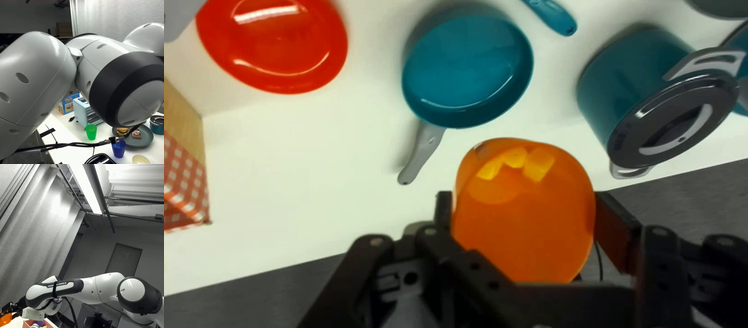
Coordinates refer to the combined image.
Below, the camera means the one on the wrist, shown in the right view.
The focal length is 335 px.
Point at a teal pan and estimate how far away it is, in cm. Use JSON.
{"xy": [466, 73], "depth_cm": 30.8}
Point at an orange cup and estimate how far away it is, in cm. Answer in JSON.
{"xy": [526, 224], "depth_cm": 18.0}
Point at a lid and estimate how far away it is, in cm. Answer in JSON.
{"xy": [672, 118], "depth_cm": 28.6}
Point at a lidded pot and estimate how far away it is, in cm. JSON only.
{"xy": [638, 86], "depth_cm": 28.0}
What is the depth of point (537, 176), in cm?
18.1
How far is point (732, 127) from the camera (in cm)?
47.3
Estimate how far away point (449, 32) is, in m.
0.272
